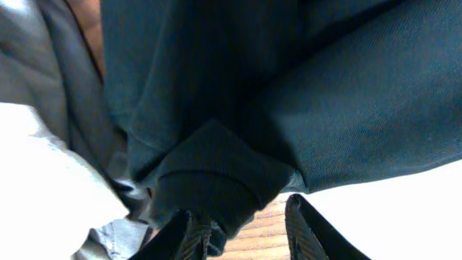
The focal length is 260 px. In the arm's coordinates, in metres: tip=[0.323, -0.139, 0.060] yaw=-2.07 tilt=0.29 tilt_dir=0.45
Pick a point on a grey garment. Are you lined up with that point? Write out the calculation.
Grey garment: pixel (42, 74)
Where the gripper would land: (268, 151)
Offset right in the image ≈ -0.127 m
Offset up in the image ≈ 0.039 m
Image right, in the arm's axes = (cos(yaw), sin(yaw)) = (cos(-2.07), sin(-2.07)) = (-0.479, -0.878)
Image up, in the arm's axes = (-sin(yaw), cos(yaw)) = (0.878, -0.479)
Move = offset right × image right + offset up × image up = -0.127 × (-0.479, -0.878) + 0.039 × (0.878, -0.479) = (0.095, 0.093) m
Target = tip + move = (0.323, -0.139) + (0.095, 0.093) = (0.418, -0.046) m
Length of the move = √(0.095² + 0.093²) = 0.133 m
Lined up (within 0.02 m)? 0.133 ≥ 0.02, so no
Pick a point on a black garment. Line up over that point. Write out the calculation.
Black garment: pixel (386, 109)
Where the gripper would land: (268, 151)
Offset right in the image ≈ 0.056 m
Offset up in the image ≈ 0.026 m
Image right, in the arm's axes = (cos(yaw), sin(yaw)) = (cos(-2.07), sin(-2.07)) = (-0.479, -0.878)
Image up, in the arm's axes = (-sin(yaw), cos(yaw)) = (0.878, -0.479)
Move = offset right × image right + offset up × image up = 0.056 × (-0.479, -0.878) + 0.026 × (0.878, -0.479) = (-0.004, -0.062) m
Target = tip + move = (0.323, -0.139) + (-0.004, -0.062) = (0.319, -0.201) m
Length of the move = √((-0.004)² + (-0.062)²) = 0.062 m
Already lined up (within 0.02 m)? 0.062 ≥ 0.02, so no
